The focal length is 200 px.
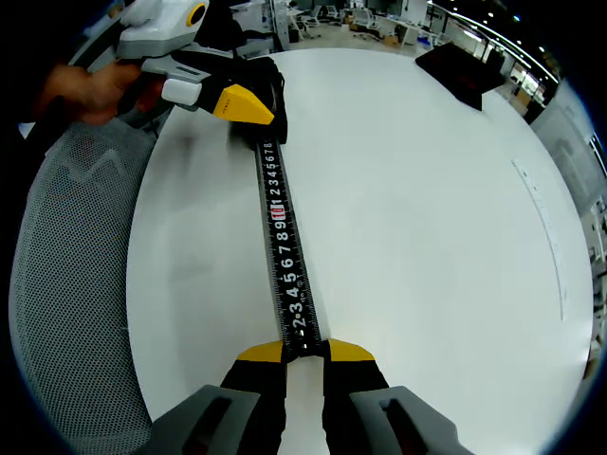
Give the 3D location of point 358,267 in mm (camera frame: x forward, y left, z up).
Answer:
(143, -38, -19)

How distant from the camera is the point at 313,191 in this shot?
0.545ft

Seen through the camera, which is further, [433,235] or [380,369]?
[433,235]

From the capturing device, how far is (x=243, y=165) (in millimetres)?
183

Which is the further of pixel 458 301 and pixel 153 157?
pixel 153 157

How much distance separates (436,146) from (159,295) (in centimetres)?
33.2

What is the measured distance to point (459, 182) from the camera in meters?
0.165

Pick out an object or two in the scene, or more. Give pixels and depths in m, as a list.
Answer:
- blade (284, 246): 0.129 m
- case (248, 82): 0.138 m

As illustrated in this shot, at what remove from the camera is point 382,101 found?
0.214m

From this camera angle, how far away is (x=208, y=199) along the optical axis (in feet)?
0.563

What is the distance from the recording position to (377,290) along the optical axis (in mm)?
136

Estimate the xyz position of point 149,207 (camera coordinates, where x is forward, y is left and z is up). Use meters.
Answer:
(0.177, 0.180, 0.039)

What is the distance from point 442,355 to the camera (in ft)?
0.374

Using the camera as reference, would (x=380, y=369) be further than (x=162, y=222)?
No

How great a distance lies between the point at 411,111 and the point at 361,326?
27.3 centimetres

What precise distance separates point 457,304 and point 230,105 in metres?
0.249

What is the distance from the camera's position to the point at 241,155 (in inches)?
7.43

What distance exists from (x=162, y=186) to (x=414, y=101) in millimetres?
365
